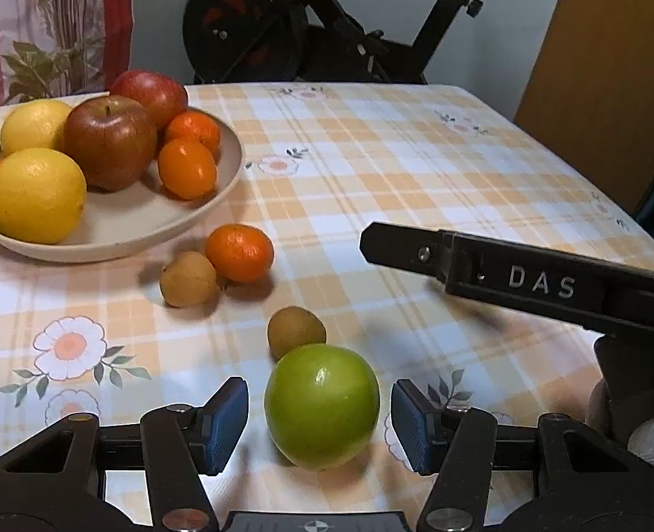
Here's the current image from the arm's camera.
- More than 31 cm between the camera and the spot at pixel [81, 25]? Answer yes or no.
= Yes
- The spot at pixel [454, 71] nearer to the lens than the spot at pixel [615, 35]? Answer yes or no.
= No
- Tell me the distance between the camera and the spot at pixel [304, 271]. Report lengths in cm. Roughly is fine.
= 26
- The spot at pixel [51, 383] is how far from the camera (cm)? Roughly is fine.
= 18
- distance from camera to the spot at pixel [465, 265] (cm)? Roughly is fine.
= 14
- What is the depth value of the spot at pixel [178, 427] (cm)? Roughly is fine.
= 9
- Find the real distance, not the image one, between the spot at pixel [615, 35] and the spot at pixel [178, 427]. Report lengths in cm. Roughly is fine.
= 86
- Not the pixel distance, the real one: how far is the spot at pixel [454, 71] from the spot at pixel [81, 25] (cm)? Roughly is fine.
= 109
